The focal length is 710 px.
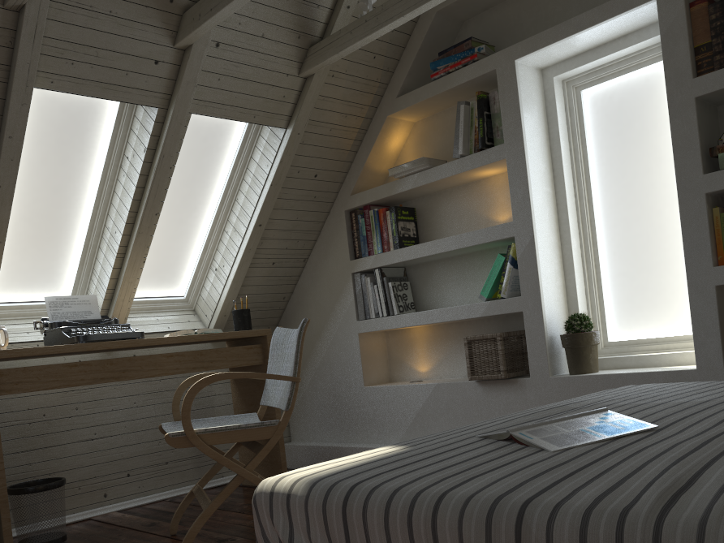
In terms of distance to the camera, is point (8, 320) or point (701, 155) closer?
point (701, 155)

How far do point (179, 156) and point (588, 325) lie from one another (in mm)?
2020

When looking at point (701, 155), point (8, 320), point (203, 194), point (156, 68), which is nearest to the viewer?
point (701, 155)

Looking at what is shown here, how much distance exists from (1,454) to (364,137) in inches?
86.8

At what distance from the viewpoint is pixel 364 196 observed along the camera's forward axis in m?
3.72

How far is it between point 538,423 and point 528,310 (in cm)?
177

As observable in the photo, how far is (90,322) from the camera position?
3255 millimetres

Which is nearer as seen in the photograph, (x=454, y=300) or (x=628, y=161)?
(x=628, y=161)

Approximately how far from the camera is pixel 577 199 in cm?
315

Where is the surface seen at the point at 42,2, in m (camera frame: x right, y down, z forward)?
(-1.03, -0.86, 2.44)

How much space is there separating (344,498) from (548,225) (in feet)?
7.32

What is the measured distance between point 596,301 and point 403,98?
1326 millimetres

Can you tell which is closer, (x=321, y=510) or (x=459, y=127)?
(x=321, y=510)

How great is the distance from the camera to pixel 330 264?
392 cm

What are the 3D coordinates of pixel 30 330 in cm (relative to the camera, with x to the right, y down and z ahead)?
(-155, 28, 335)

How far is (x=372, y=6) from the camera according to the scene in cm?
326

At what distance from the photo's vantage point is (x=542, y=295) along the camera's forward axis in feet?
9.75

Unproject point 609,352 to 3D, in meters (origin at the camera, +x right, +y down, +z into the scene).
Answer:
(1.07, 0.35, 3.04)

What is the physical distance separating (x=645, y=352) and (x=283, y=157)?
1840 millimetres

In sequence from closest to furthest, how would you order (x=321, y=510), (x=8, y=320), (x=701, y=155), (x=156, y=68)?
(x=321, y=510), (x=701, y=155), (x=156, y=68), (x=8, y=320)

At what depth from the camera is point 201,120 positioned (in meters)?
3.42

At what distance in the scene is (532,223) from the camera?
2995 mm

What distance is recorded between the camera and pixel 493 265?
318 cm
